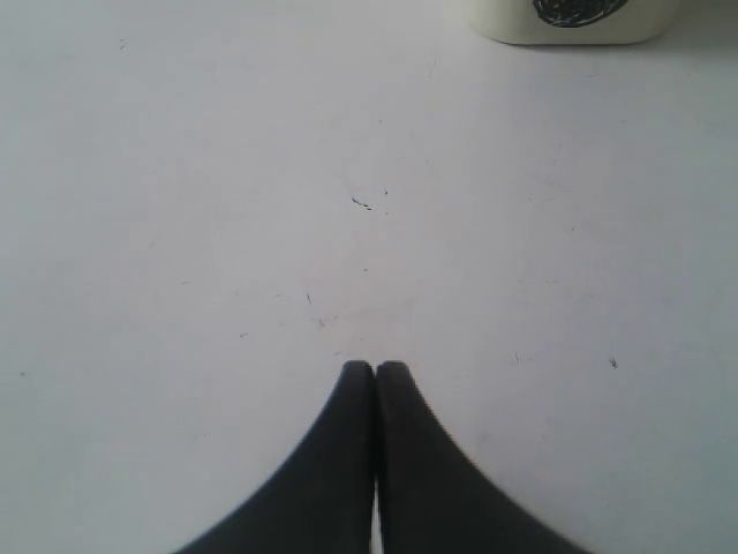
1. Depth-wise, pixel column 725, row 223 or pixel column 404, row 313: which comes first?
Pixel column 404, row 313
2. Is pixel column 264, row 22 more in the foreground than pixel column 70, row 451?
No
3. What's the straight distance from pixel column 725, row 223 over to pixel column 264, row 22?
37.7 centimetres
4. What's the distance from my viewpoint to pixel column 534, row 259?
30.9 centimetres
